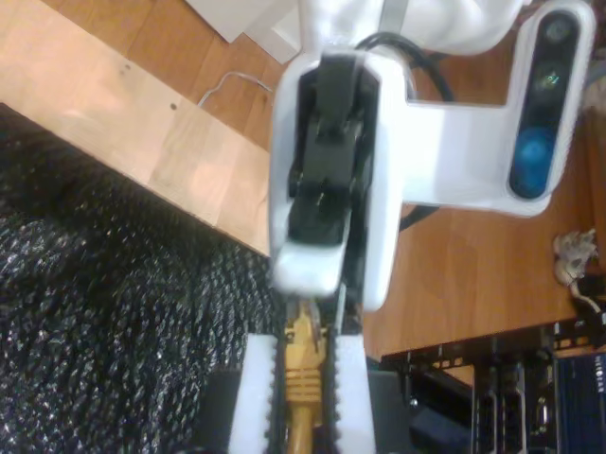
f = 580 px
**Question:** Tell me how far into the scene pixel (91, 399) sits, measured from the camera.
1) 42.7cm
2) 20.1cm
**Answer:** 2) 20.1cm

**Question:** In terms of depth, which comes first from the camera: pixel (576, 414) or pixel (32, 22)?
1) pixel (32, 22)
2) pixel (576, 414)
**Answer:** 2) pixel (576, 414)

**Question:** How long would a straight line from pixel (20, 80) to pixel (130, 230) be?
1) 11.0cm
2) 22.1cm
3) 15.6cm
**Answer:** 2) 22.1cm

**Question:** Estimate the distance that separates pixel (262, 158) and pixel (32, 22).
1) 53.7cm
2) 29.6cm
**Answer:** 2) 29.6cm

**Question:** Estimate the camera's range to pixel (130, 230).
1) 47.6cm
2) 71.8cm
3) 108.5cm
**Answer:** 1) 47.6cm

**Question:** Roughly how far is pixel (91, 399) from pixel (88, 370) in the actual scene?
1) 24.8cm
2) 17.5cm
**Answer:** 1) 24.8cm

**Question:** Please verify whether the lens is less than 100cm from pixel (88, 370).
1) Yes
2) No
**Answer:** 1) Yes

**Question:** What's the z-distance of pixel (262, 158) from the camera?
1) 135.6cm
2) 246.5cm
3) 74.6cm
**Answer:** 3) 74.6cm

